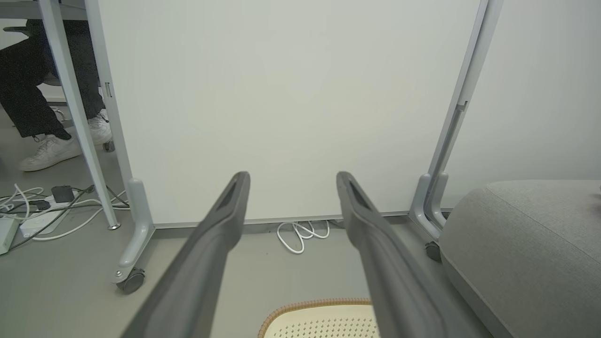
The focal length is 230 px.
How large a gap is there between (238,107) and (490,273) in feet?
2.343

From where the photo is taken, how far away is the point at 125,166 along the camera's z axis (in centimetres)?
63.0

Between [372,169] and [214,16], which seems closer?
[214,16]

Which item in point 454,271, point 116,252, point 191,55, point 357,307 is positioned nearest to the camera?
point 357,307

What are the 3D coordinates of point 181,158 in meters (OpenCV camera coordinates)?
(-0.335, -0.030, 0.646)

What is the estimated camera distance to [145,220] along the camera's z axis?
0.698m

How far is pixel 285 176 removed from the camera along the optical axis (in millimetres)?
730

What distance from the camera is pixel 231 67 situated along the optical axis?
0.567 meters

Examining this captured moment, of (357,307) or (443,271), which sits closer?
(357,307)

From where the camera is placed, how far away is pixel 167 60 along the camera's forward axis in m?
0.535

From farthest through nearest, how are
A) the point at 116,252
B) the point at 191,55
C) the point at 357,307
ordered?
1. the point at 116,252
2. the point at 191,55
3. the point at 357,307

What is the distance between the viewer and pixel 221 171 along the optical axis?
0.684 m

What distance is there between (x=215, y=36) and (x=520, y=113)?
3.346 feet

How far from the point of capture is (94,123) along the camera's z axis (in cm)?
123.7

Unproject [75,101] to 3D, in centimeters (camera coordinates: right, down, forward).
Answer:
(-65.7, -19.6, 63.6)

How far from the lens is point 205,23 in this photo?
515 mm

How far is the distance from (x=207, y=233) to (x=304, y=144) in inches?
24.66

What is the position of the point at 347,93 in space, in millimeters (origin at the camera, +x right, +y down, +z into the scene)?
(132, -213, 646)

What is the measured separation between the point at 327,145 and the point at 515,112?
685 millimetres

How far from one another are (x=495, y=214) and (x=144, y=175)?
2.954 feet

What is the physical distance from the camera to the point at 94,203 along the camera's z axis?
905 mm

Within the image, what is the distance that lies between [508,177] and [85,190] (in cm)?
177.4
